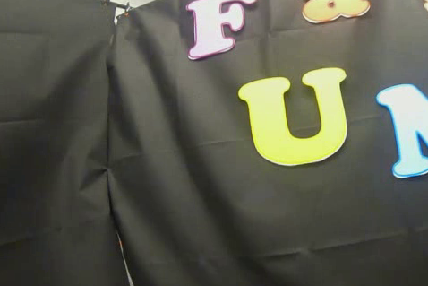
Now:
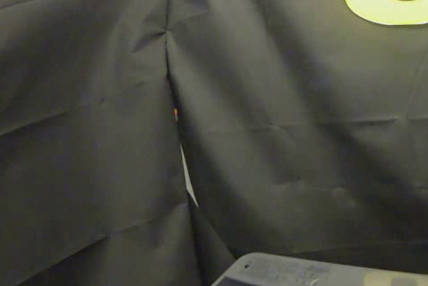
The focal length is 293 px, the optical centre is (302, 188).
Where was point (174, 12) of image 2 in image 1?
[113, 148]
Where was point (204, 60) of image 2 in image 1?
[140, 200]
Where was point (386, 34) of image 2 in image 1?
[290, 174]
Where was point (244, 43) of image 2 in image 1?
[172, 186]
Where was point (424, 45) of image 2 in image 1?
[323, 180]
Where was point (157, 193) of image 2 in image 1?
out of view
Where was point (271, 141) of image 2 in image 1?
[199, 270]
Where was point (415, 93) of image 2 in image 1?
[314, 226]
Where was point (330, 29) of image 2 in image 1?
[241, 172]
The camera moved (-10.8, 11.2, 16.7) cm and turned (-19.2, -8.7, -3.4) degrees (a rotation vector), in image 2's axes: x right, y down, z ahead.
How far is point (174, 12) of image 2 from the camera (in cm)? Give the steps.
Same point in image 1: (113, 148)
Lens distortion: too large to triangulate
Estimated depth ~ 59.4 cm
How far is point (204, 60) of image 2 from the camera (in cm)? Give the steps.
Same point in image 1: (140, 200)
Lens distortion: too large to triangulate
Estimated depth ~ 63.9 cm
